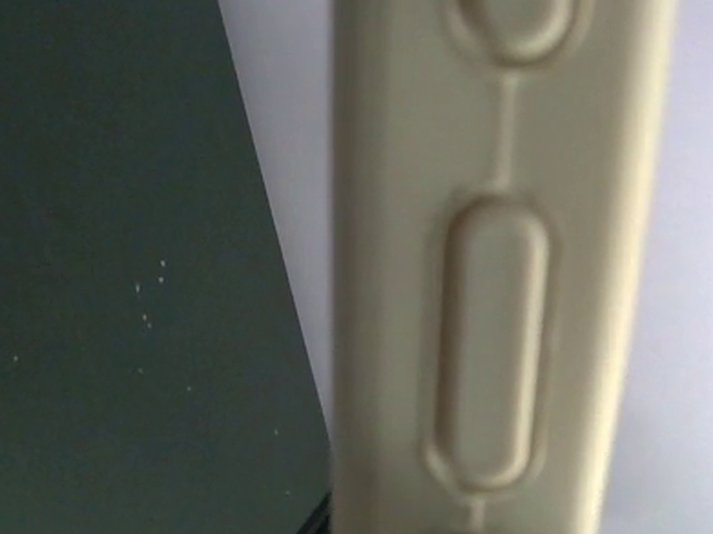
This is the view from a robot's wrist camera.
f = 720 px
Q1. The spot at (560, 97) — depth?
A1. The z-distance from the camera to the spot at (560, 97) is 0.044m.

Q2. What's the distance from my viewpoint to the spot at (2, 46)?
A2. The photo places the spot at (2, 46) at a depth of 0.440m.

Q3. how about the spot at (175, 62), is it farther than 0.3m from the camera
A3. Yes

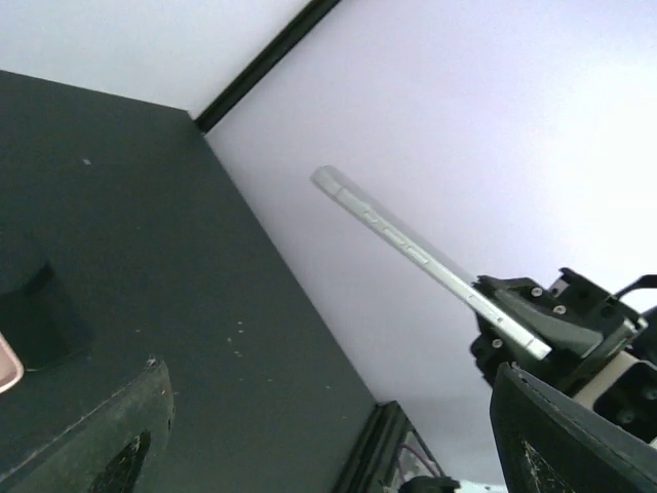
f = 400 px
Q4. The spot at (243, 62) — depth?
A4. The z-distance from the camera to the spot at (243, 62) is 0.796m.

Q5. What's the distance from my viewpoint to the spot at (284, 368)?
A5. The photo places the spot at (284, 368) at a depth of 0.631m.

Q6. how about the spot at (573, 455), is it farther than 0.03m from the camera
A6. Yes

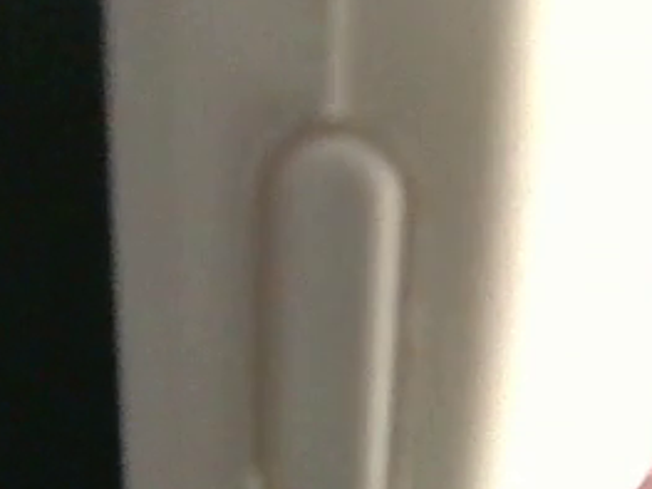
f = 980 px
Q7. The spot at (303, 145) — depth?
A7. The z-distance from the camera to the spot at (303, 145) is 0.049m.

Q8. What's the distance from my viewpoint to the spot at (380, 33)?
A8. The photo places the spot at (380, 33) at a depth of 0.048m.

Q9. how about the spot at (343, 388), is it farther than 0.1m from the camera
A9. No

